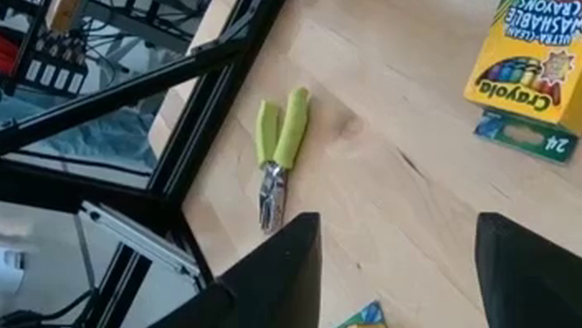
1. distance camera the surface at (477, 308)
Approximately 0.321 metres.
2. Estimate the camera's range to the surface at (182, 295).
0.622 metres.
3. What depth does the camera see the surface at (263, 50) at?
Estimated at 0.614 metres.
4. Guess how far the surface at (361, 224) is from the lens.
Around 0.421 metres.
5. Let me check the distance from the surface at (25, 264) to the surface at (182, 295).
Around 4.195 metres, point to point.
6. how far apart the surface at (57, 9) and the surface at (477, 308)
roughly 1.726 metres
